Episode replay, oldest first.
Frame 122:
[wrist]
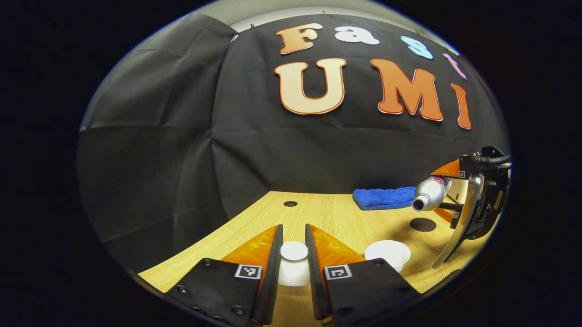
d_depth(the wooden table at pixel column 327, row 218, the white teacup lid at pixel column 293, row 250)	340 mm.
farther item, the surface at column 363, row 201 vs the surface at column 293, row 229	The surface at column 363, row 201.
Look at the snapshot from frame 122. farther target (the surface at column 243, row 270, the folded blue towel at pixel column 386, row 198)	The folded blue towel at pixel column 386, row 198.
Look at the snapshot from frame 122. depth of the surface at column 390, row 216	380 mm.
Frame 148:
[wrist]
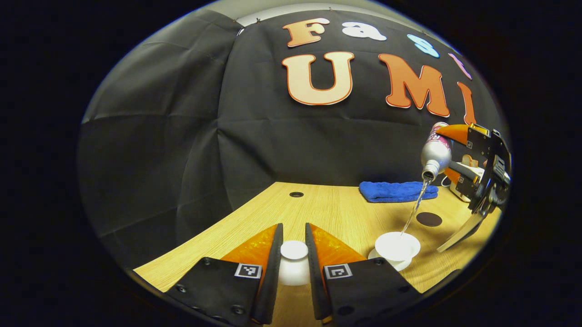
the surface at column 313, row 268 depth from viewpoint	69 mm.
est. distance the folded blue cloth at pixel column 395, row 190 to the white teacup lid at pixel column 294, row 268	580 mm.
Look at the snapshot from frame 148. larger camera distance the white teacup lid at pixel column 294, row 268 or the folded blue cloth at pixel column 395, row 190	The folded blue cloth.
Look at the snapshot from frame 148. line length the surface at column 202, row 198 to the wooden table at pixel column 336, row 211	542 mm.
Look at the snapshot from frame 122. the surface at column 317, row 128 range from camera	579 mm.
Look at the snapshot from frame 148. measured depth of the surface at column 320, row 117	561 mm.
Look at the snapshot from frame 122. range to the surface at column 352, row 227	363 mm.
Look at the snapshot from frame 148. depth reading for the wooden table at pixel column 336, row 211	421 mm.
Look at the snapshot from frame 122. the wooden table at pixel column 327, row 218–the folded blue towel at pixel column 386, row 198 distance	278 mm.
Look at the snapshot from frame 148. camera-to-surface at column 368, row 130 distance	516 mm.
